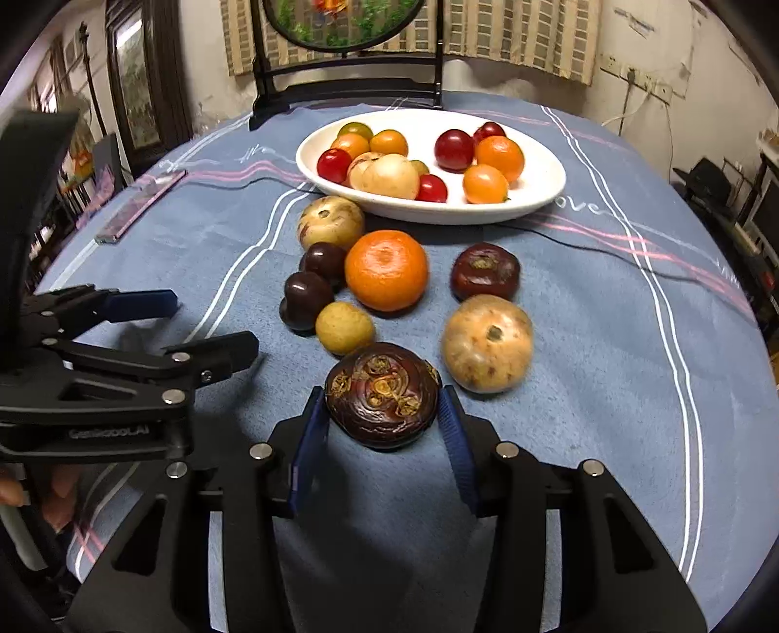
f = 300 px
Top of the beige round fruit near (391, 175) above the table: 4.7 centimetres
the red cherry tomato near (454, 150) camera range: 23.7 centimetres
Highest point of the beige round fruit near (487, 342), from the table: 2.6 centimetres
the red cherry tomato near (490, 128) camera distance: 25.9 centimetres
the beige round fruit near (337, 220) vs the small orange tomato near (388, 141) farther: the small orange tomato
